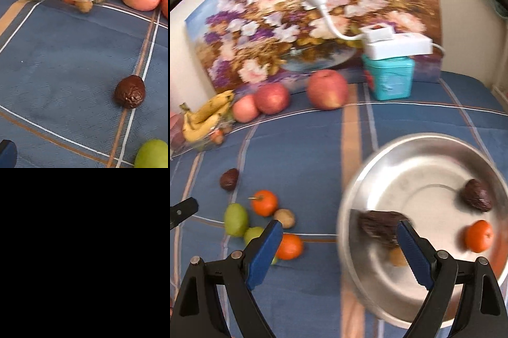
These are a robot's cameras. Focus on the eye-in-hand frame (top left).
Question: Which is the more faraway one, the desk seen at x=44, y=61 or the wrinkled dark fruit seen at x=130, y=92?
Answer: The desk is farther.

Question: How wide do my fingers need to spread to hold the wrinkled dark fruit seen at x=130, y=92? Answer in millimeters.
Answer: My estimate is 34 mm.

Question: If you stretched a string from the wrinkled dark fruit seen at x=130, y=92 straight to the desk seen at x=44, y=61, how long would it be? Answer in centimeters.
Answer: ~11.4 cm

